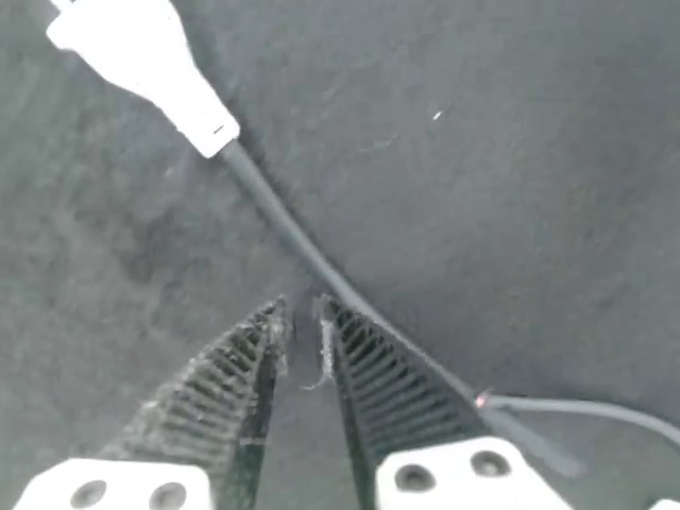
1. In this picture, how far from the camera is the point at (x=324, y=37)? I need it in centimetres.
11.3 cm
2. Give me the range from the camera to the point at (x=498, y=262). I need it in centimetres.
13.4 cm
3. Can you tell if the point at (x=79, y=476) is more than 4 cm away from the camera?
yes
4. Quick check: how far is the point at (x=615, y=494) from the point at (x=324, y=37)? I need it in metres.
0.172 m
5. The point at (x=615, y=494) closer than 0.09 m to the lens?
no
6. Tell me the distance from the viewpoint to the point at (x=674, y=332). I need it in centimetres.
14.6 cm
